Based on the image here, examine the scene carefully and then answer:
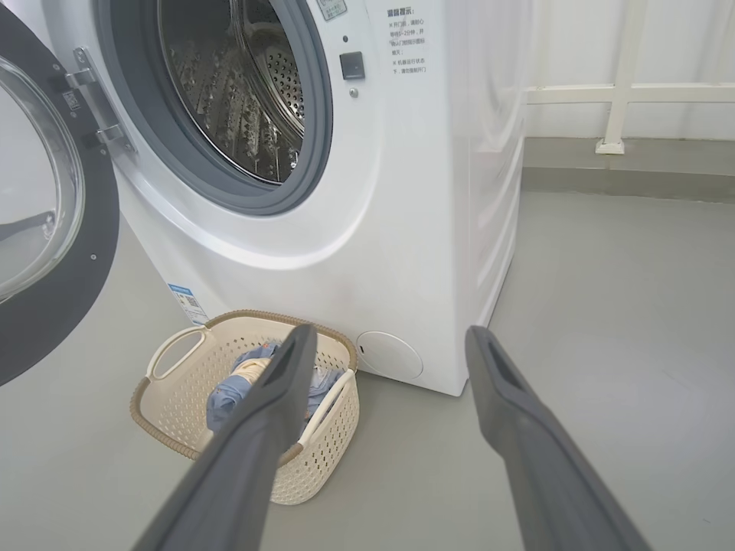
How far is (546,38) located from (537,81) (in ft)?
0.355

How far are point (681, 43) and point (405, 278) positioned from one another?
3.562 ft

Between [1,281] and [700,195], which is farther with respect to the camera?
[700,195]

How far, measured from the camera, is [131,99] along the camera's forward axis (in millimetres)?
525

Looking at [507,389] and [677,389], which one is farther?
[677,389]

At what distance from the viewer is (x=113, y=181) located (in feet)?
1.888

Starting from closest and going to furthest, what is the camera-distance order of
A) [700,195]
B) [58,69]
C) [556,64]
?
[58,69], [700,195], [556,64]

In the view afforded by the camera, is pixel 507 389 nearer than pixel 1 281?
Yes

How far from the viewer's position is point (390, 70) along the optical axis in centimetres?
33.2

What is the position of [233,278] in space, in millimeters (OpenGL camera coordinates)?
(-223, -7, -635)

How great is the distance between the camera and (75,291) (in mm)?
525

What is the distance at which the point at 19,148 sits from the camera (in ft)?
1.587

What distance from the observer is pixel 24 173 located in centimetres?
49.1

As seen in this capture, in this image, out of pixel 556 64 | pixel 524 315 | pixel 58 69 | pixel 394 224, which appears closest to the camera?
pixel 394 224

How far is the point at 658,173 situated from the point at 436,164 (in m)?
0.920

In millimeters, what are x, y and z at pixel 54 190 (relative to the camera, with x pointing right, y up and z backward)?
(-419, 114, -515)

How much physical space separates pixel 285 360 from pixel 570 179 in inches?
46.30

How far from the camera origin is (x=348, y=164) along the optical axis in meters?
0.428

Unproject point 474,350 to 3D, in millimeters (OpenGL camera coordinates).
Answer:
(29, -20, -99)

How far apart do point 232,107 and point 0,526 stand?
30.48 inches

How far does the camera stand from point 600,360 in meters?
0.596

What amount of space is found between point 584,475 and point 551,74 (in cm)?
133.5

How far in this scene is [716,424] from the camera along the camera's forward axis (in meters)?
0.474
